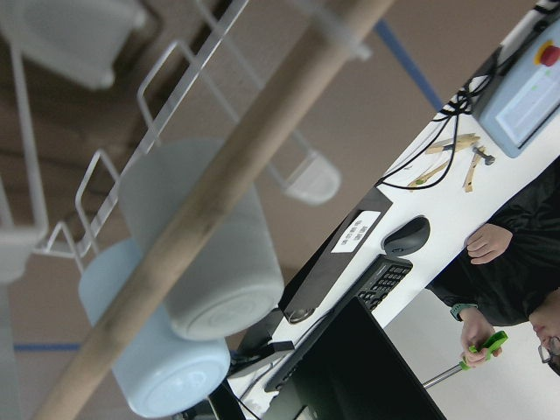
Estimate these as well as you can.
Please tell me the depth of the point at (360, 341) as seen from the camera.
55.1 cm

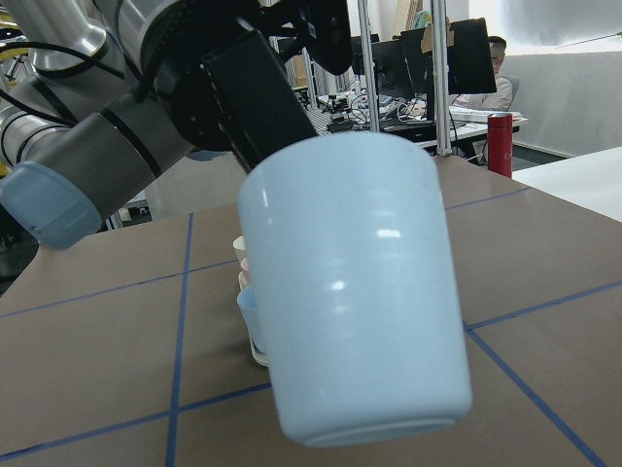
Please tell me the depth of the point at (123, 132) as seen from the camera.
37.3 cm

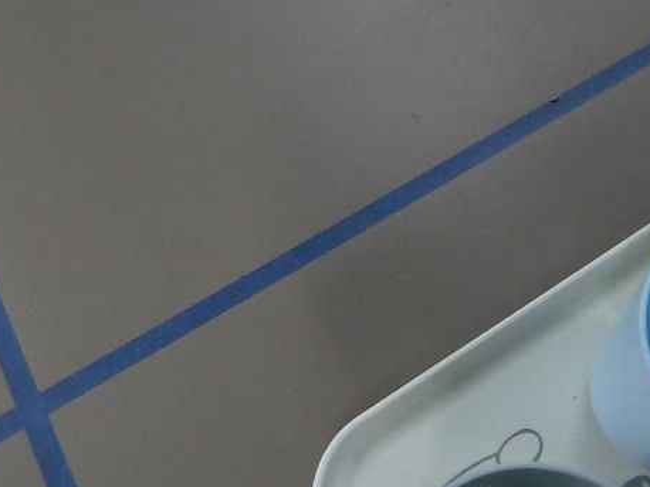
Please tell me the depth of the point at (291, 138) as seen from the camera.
30.9 cm

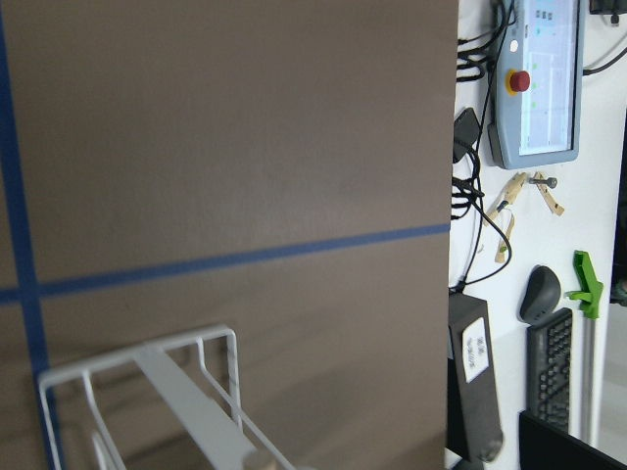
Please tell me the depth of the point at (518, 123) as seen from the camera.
67.2 cm

